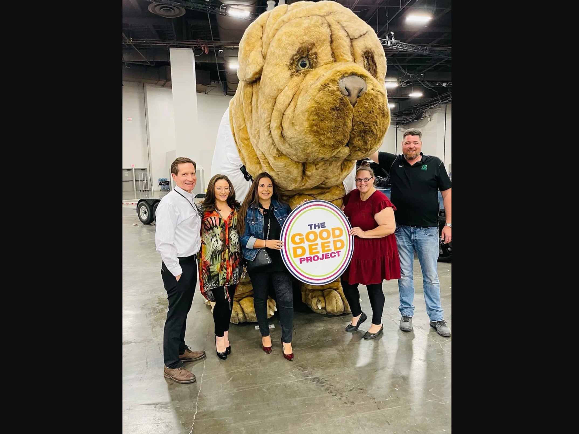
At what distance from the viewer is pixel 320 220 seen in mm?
2428

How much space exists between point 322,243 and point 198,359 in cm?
122

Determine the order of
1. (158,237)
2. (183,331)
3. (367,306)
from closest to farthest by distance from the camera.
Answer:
(158,237) < (183,331) < (367,306)

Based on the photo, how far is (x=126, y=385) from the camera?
2.18 metres

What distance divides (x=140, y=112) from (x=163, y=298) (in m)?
12.8

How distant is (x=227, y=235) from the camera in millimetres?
2236

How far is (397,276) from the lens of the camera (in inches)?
102

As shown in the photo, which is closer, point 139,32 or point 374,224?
point 374,224

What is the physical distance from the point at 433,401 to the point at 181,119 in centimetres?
981

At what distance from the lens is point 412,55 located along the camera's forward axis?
1141cm

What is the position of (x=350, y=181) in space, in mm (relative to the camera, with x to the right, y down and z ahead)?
(513, -297, 2852)

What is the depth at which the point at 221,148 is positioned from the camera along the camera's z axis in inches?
115

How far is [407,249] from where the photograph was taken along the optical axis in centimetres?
286

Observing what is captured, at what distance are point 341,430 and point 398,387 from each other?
1.79 ft

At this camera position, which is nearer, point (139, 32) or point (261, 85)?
point (261, 85)

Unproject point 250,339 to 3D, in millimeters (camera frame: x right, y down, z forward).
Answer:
(-311, 970, 2688)

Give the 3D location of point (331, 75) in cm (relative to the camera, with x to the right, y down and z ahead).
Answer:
(24, -82, 198)

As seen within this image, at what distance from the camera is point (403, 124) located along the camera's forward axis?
19.3 metres

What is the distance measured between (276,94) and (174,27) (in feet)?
30.2

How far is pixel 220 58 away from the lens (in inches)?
449

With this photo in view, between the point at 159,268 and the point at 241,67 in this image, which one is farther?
the point at 159,268

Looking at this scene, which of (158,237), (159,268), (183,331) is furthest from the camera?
(159,268)

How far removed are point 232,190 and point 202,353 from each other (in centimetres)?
121
